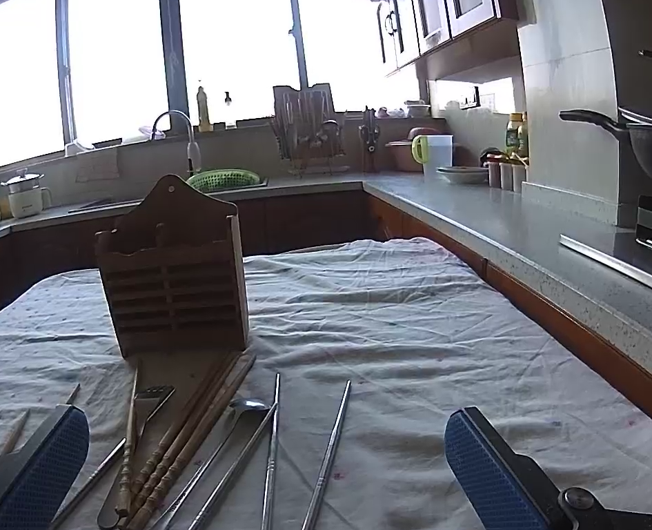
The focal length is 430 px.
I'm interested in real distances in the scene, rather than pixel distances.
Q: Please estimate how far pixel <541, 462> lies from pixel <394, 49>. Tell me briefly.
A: Close to 71.8 inches.
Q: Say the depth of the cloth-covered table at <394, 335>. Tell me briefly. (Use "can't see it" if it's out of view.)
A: Somewhere near 17.3 inches.
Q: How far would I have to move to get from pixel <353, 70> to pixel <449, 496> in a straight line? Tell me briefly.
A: Around 85.9 inches.
